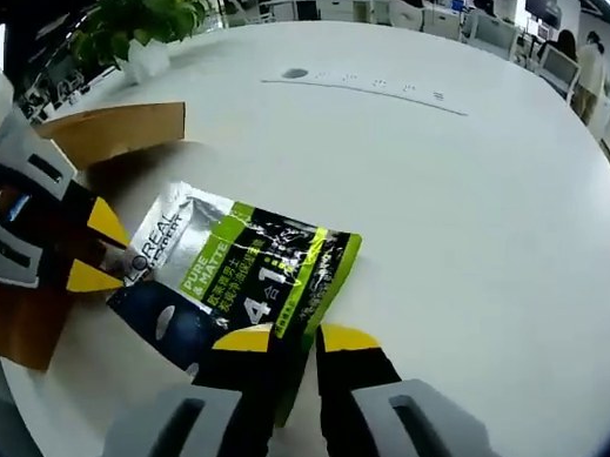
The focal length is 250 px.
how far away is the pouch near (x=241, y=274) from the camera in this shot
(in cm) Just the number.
14.8

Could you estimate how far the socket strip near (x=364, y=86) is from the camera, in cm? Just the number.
28.6

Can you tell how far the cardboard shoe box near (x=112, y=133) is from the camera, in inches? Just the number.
5.5

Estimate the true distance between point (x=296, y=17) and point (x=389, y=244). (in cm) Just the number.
495.7

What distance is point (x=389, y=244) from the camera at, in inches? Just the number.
6.1

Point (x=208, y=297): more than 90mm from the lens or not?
Yes

